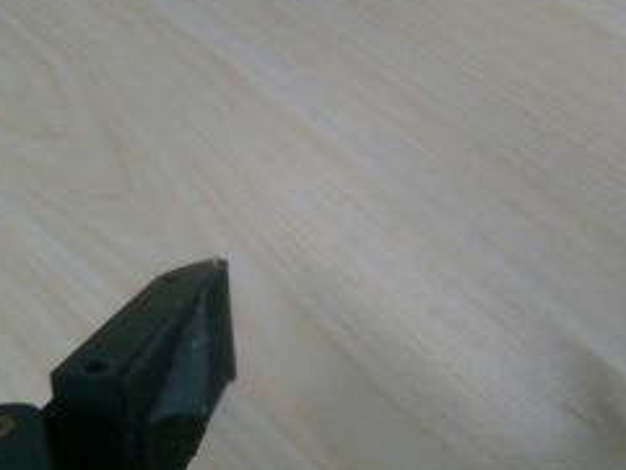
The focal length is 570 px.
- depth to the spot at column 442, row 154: 14.5cm
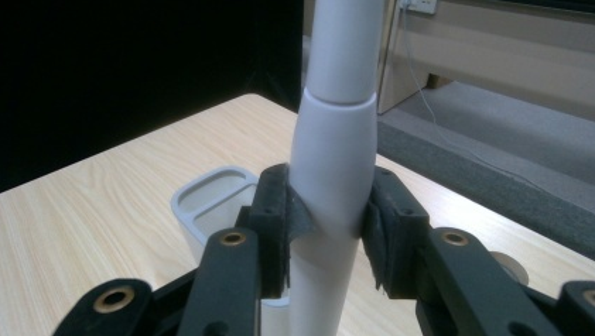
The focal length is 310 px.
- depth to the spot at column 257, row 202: 7.8cm
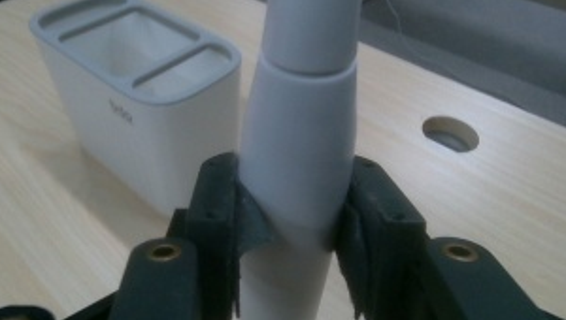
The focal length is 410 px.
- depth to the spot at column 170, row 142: 23.3cm
